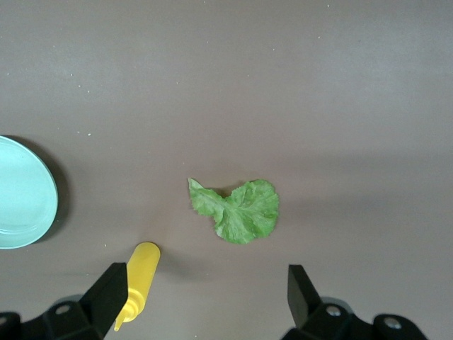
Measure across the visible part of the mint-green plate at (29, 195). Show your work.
Physical span ~ 16.4 cm
Edge pixels: (29, 149), (29, 244)
Span in pixels = 244 - 149 = 95 px
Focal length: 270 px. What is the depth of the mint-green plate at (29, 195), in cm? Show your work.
Depth = focal length * physical span / span in pixels = 270 * 16.4 / 95 = 46.6 cm
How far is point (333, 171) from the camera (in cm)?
47.7
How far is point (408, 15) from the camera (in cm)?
42.1
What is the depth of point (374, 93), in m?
0.447
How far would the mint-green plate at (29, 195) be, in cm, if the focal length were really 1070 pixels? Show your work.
Depth = focal length * physical span / span in pixels = 1070 * 16.4 / 95 = 184.7 cm
